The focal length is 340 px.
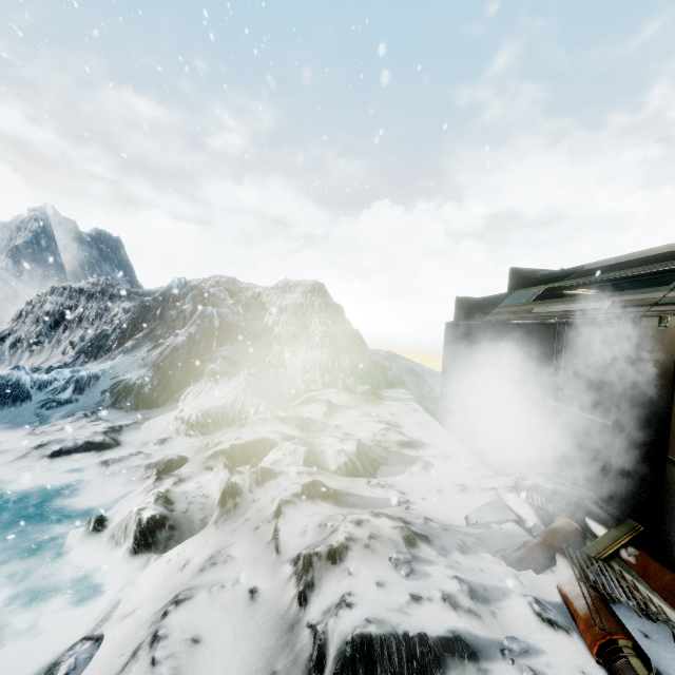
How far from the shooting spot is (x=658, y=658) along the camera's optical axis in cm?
273

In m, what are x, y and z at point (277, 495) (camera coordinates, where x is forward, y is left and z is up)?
(5.09, 0.90, -2.38)

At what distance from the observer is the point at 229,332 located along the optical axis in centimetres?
1508

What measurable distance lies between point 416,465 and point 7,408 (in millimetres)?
11457

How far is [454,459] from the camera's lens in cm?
682

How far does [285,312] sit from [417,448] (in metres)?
10.4

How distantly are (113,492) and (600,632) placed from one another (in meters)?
7.64

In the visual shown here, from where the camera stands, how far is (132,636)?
11.1 ft

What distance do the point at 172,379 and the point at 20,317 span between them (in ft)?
38.7

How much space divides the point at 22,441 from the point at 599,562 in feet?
38.8

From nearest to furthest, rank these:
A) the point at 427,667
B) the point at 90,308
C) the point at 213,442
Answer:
the point at 427,667 → the point at 213,442 → the point at 90,308

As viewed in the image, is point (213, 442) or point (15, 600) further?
point (213, 442)

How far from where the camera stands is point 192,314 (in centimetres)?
1564

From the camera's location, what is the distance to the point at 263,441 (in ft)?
23.6

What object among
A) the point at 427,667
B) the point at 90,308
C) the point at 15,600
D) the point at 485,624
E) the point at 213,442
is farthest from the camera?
the point at 90,308

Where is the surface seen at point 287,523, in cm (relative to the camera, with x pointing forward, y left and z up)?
(421, 63, -232)

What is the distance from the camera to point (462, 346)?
10.1 metres

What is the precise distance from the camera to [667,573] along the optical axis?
10.5 feet

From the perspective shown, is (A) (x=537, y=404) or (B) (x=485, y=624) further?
(A) (x=537, y=404)

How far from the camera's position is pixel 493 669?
8.24 feet

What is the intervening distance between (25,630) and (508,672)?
16.8ft

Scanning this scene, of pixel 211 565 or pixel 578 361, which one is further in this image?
pixel 578 361

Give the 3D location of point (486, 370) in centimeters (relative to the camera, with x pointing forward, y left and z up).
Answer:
(839, -371, -83)
